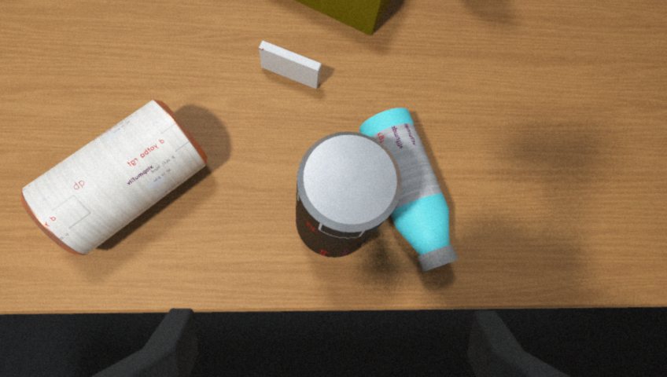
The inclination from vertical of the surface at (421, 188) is 88°.
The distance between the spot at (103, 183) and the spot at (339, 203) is 17.6 centimetres.
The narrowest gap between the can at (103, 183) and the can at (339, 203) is 8.1 centimetres.
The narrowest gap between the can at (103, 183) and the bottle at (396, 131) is 13.2 centimetres.
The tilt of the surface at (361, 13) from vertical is 0°.
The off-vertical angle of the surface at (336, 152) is 90°.
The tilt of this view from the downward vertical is 17°.
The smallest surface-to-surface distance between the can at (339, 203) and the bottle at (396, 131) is 1.2 centimetres.
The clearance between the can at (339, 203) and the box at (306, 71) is 9.5 centimetres.
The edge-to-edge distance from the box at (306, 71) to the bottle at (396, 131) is 6.2 centimetres.
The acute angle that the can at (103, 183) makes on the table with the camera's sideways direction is 42°.
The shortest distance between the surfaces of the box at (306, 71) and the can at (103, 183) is 9.7 centimetres.
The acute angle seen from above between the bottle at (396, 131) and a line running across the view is 71°.
